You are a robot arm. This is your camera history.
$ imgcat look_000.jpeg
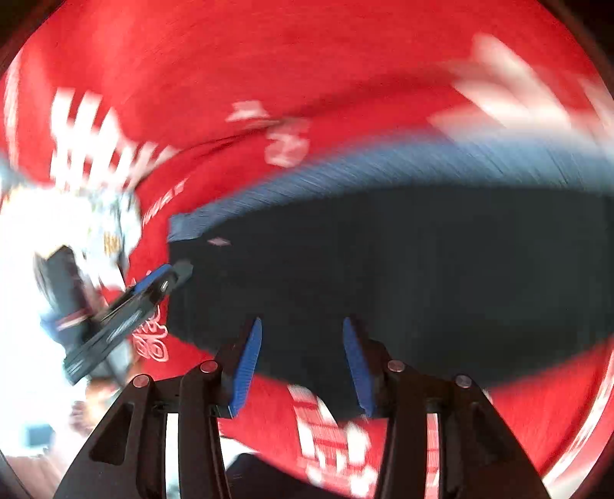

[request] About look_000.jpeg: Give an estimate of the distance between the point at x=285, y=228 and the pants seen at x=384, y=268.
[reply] approximately 84 millimeters
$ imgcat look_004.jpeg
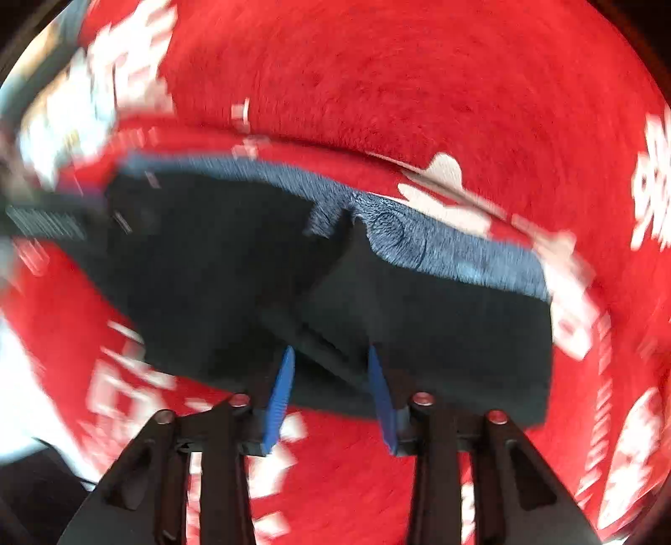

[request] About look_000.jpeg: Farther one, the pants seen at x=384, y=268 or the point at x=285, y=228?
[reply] the point at x=285, y=228
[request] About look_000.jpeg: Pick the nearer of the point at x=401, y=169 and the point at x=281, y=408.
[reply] the point at x=401, y=169
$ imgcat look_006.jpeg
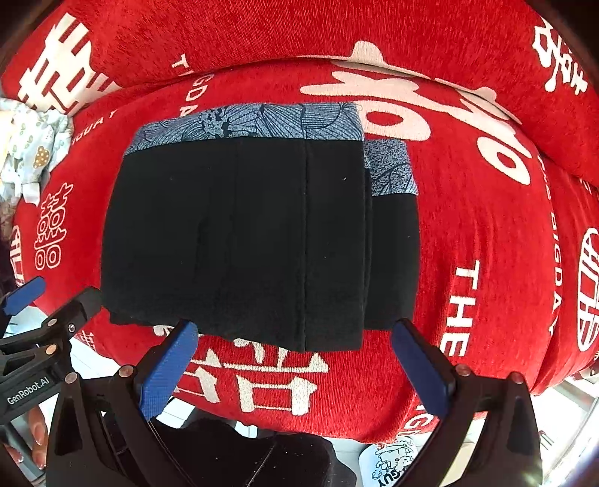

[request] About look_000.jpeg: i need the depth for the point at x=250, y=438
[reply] approximately 242 millimeters
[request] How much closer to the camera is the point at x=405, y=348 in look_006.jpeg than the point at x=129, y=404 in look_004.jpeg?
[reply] 60 millimeters
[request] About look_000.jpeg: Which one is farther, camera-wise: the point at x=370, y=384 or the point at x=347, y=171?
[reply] the point at x=347, y=171
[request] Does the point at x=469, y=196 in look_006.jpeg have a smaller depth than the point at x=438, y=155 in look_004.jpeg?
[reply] yes
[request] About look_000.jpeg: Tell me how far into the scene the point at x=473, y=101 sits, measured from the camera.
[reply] approximately 122 millimeters
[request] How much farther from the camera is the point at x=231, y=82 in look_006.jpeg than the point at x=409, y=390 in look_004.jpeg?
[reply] 174 millimeters
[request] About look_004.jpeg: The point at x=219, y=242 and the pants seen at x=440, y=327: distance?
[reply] approximately 186 millimeters
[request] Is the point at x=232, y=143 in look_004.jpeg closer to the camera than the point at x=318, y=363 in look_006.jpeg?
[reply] no
